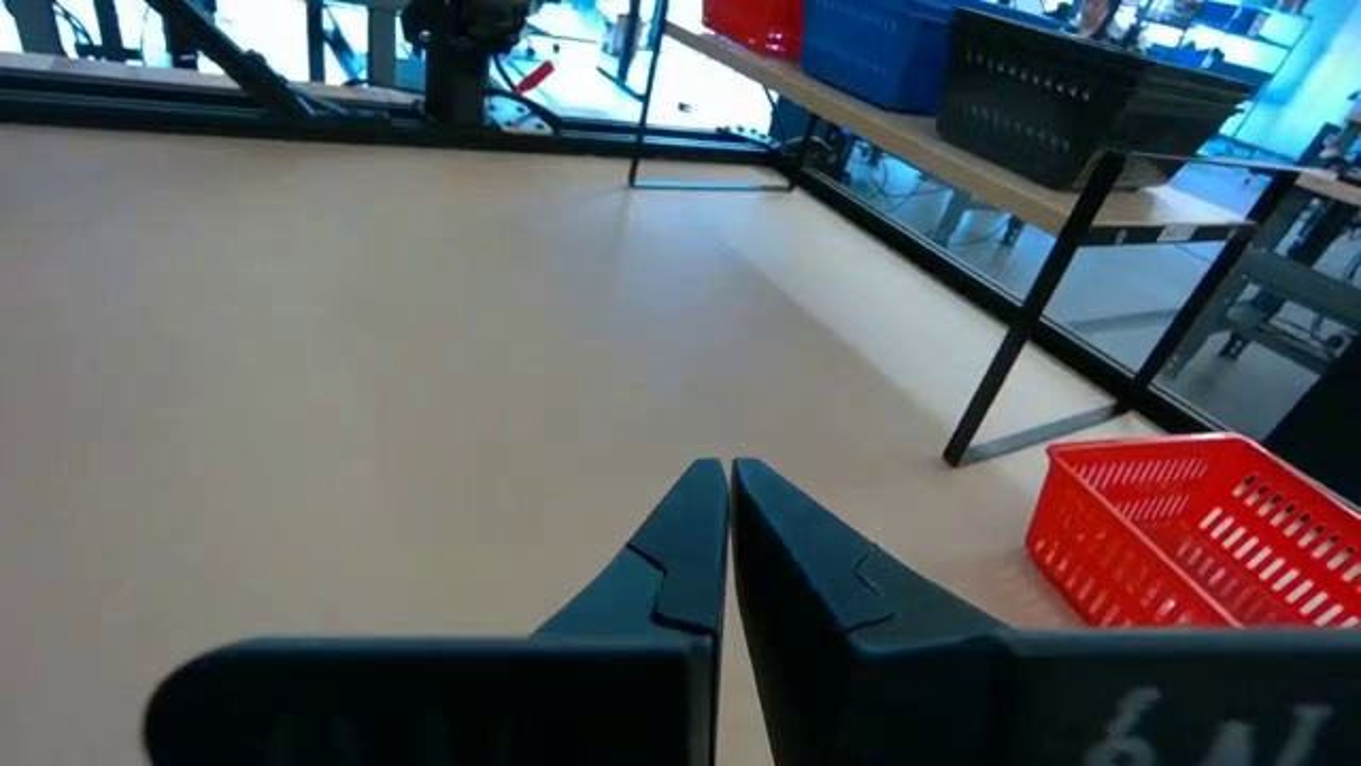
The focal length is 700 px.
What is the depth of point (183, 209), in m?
0.430
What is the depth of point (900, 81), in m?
0.416
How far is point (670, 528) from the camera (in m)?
0.081
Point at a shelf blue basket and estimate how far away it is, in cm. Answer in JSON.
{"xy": [877, 41], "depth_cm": 42.0}
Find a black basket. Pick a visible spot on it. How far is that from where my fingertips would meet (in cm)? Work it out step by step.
Where the fingertips would meet: pixel (748, 506), depth ≈ 10.9 cm
Black basket: pixel (1055, 96), depth ≈ 33.7 cm
Ahead = object depth - fingertip depth = 33.7 - 10.9 = 22.8 cm
Right of the fingertips ≈ 17.2 cm
Down from the fingertips ≈ -15.9 cm
Straight-line distance = √(ahead² + right² + down²) = √(22.8² + 17.2² + (-15.9)²) = 32.7 cm
